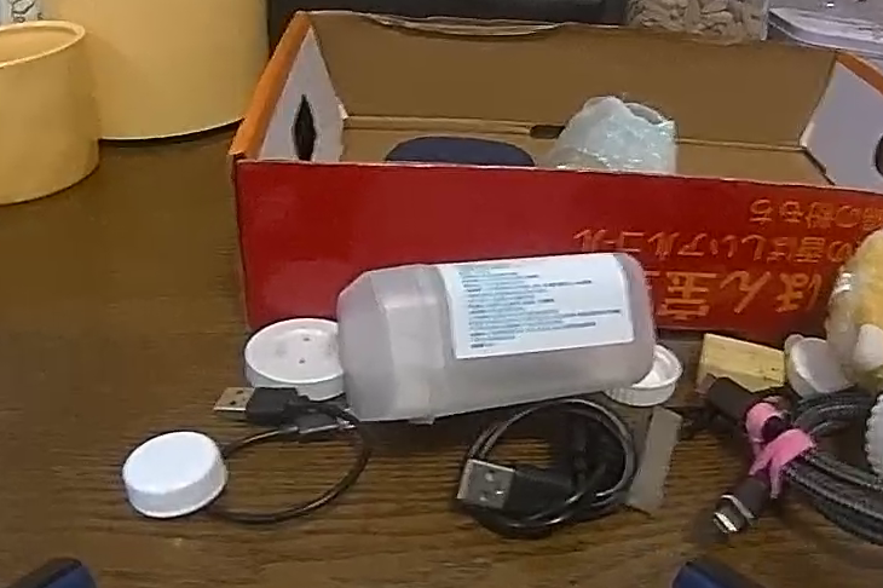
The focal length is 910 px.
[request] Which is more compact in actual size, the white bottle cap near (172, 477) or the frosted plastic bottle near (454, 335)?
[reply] the white bottle cap
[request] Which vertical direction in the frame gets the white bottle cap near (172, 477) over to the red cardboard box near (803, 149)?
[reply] up
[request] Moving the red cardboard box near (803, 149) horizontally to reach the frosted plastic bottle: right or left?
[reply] left
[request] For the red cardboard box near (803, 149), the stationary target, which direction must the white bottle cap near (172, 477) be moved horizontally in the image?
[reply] right
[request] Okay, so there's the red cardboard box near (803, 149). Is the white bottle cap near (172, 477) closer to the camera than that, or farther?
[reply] closer
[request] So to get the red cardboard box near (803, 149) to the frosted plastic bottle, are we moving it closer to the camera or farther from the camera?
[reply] closer
